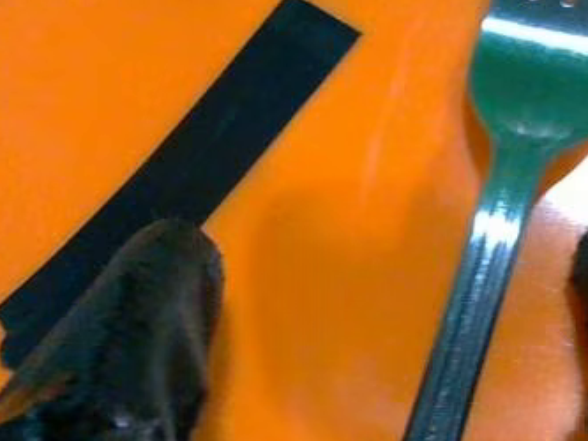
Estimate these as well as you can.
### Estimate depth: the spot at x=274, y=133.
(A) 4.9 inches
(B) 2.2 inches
A

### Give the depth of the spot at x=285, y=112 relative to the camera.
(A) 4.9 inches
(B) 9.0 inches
A

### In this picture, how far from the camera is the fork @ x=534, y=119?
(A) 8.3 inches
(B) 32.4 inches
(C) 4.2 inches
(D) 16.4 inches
C

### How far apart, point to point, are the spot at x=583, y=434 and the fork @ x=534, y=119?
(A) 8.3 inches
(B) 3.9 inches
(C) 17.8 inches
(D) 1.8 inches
D

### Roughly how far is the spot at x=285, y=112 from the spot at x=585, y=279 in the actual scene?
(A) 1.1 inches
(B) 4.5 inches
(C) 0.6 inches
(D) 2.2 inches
D

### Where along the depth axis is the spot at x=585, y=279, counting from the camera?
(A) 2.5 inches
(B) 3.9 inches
B

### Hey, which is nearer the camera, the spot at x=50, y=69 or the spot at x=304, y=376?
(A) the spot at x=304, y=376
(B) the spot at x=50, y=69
A

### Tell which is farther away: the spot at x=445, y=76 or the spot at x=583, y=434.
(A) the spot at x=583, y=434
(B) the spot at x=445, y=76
B

